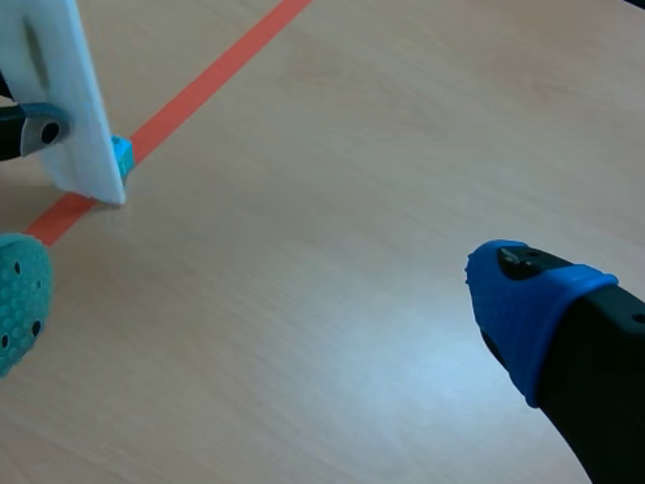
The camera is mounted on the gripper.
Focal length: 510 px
In this image, the depth of the spot at pixel <322, 155> is roughly 0.37 m.
Of the spot at pixel <296, 51> and the spot at pixel <637, 279>, the shallower in depth is the spot at pixel <637, 279>.
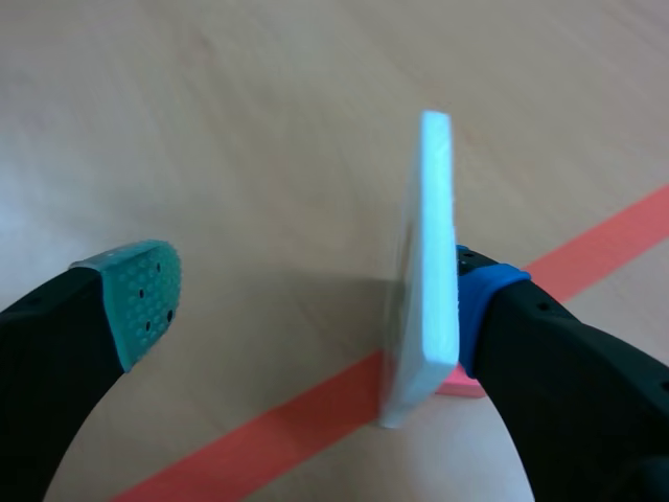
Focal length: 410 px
In this image, the depth of the spot at pixel <137, 418> is roughly 0.15 m.
Of the spot at pixel <87, 165> and the spot at pixel <593, 279>, the shallower in depth is the spot at pixel <593, 279>.
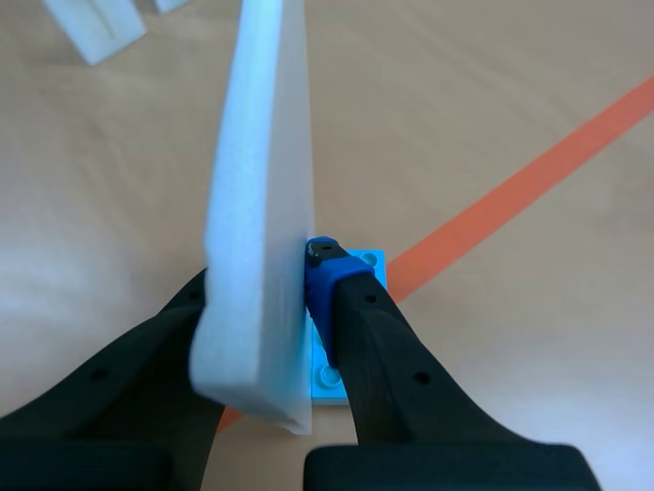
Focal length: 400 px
In this image, the depth of the spot at pixel <144, 74> is roughly 0.32 m.
Of the spot at pixel <290, 450> and the spot at pixel <379, 235>, the shallower in depth is the spot at pixel <290, 450>.
